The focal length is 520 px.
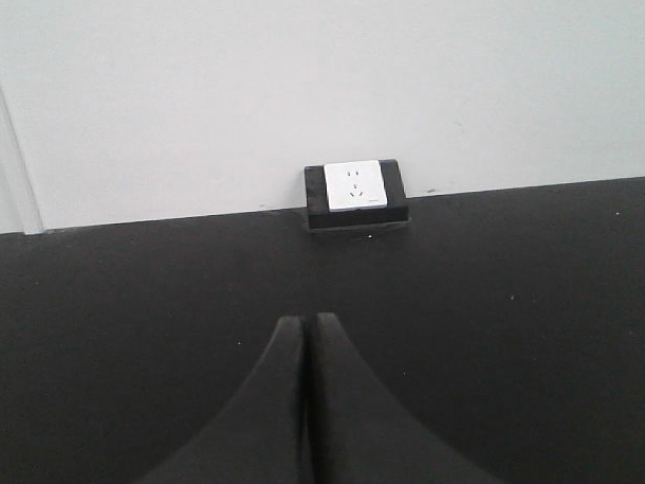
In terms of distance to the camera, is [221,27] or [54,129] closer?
[221,27]

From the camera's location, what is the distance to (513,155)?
829 mm

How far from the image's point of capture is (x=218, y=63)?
28.96 inches

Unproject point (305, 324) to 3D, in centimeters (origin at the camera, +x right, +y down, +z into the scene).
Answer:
(-0.4, 1.8, 11.4)

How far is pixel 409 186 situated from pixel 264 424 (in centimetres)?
79.2

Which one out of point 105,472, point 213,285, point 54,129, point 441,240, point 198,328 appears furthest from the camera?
point 54,129

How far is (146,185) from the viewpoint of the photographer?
0.813 meters

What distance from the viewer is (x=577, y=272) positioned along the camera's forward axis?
609 millimetres

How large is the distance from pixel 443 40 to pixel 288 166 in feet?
0.963

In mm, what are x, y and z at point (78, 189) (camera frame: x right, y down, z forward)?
(-384, -84, 807)

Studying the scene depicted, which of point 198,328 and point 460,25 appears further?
point 460,25

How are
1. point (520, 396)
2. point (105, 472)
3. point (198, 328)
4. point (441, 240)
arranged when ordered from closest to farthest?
point (105, 472), point (520, 396), point (198, 328), point (441, 240)

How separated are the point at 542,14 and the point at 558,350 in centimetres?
49.2

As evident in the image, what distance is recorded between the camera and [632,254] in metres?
0.638

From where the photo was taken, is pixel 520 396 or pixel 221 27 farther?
pixel 221 27

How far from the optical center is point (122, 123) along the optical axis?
0.765 meters

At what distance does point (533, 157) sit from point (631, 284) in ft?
1.015

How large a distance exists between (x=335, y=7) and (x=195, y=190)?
1.140ft

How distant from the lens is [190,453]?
0.067 m

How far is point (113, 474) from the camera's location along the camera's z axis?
1.300ft

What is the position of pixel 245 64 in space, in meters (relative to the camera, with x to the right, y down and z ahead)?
(-0.111, -0.258, 0.739)

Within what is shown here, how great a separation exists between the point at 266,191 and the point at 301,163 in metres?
0.073

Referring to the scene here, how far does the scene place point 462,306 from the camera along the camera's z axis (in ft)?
1.849
